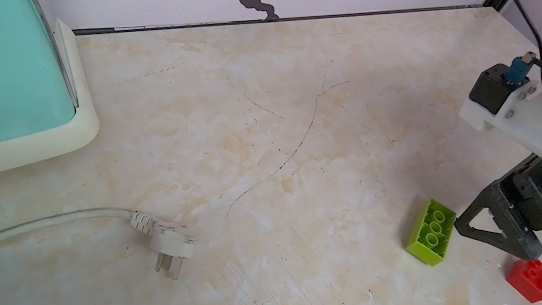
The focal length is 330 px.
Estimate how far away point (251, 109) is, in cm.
41.5
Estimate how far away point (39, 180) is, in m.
0.314
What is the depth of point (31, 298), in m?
0.262
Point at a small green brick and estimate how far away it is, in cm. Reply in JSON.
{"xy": [426, 246], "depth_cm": 33.2}
